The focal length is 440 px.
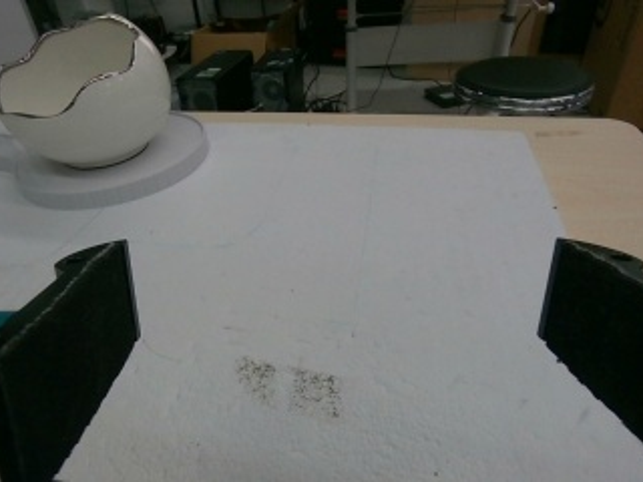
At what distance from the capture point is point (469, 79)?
1.116 m

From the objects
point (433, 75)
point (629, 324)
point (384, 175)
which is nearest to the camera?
point (629, 324)

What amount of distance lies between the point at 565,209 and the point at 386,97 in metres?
2.044

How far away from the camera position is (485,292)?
241 mm

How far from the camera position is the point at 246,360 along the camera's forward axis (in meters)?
0.209

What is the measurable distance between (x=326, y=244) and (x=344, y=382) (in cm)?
10.2

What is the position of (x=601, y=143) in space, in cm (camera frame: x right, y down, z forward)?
(25.5, -8.9, 41.5)

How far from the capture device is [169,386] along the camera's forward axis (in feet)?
0.648

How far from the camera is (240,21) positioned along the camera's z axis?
8.813ft

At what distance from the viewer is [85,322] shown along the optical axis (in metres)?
0.072

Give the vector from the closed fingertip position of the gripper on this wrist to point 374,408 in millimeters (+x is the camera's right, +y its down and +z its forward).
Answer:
(22, 65, 75)

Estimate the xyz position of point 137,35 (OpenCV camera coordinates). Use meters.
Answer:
(-0.144, -0.161, 0.331)

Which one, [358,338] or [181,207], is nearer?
[358,338]

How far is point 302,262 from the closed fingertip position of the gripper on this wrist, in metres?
0.153

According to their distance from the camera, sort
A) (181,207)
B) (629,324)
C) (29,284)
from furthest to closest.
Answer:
1. (181,207)
2. (29,284)
3. (629,324)

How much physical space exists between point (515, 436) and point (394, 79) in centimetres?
249.0

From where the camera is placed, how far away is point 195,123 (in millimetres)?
416

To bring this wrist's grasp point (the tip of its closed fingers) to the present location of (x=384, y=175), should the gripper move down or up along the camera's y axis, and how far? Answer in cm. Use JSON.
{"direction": "up", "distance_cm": 5.7}

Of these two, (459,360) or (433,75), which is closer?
(459,360)

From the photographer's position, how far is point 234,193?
333 mm

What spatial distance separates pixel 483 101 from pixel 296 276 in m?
0.977

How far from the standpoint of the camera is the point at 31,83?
354 mm

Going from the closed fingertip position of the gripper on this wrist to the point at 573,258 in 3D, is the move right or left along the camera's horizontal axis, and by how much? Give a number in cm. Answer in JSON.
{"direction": "right", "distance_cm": 4.7}

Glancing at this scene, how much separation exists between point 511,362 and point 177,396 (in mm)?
152

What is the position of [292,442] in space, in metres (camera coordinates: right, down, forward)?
(-0.012, 0.082, 0.176)

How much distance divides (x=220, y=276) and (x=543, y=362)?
0.568 feet
